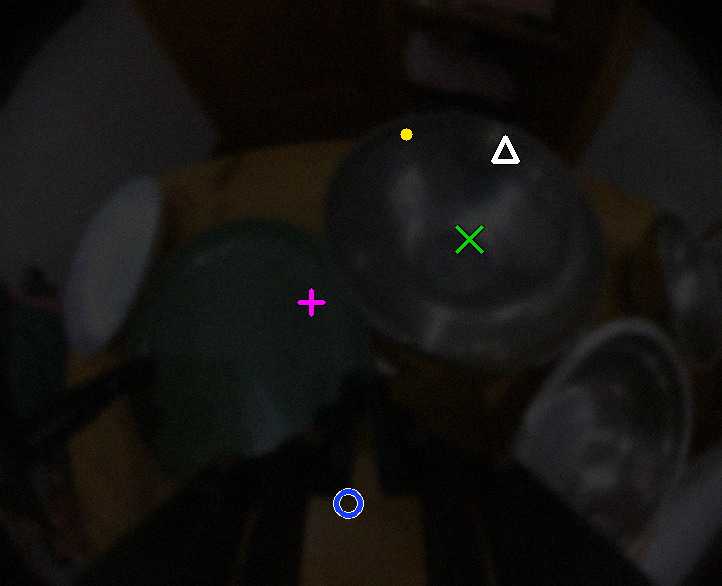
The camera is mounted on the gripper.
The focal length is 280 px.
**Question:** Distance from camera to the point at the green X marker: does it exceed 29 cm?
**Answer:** No

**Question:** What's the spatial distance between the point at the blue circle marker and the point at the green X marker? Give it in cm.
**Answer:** 15.7

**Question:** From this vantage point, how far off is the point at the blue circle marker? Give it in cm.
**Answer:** 12.3

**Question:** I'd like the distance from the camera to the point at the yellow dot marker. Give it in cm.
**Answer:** 11.6

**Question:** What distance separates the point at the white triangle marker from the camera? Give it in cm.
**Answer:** 11.0

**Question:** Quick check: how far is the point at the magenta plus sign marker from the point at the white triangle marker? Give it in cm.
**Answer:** 13.1

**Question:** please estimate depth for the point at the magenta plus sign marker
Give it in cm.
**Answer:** 15.3

